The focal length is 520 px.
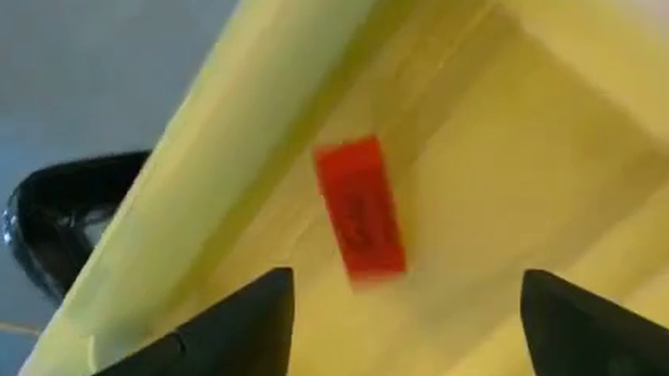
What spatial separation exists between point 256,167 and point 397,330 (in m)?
0.074

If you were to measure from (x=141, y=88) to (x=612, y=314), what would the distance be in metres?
1.408

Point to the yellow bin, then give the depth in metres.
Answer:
(527, 202), 0.151 metres

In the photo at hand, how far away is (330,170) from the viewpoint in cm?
16.2

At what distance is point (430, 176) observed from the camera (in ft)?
0.534

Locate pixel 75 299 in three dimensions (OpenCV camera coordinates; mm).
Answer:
(-81, 35, 165)

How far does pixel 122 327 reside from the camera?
190mm

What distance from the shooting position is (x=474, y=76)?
0.154 metres

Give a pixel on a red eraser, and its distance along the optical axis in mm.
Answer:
(360, 210), 164 mm

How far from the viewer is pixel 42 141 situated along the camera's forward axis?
1.544 meters

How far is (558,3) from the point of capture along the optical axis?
0.464 feet

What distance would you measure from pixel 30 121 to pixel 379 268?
166.4cm

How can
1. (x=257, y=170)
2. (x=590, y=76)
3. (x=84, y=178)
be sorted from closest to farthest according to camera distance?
1. (x=590, y=76)
2. (x=257, y=170)
3. (x=84, y=178)

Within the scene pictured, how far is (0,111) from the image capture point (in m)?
1.607

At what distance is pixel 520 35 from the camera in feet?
0.484

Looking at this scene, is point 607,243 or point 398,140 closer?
point 607,243

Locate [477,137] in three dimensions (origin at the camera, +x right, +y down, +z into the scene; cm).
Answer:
(4.4, -1.6, 15.6)

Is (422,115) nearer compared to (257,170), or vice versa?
(422,115)

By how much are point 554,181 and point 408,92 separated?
0.052 meters
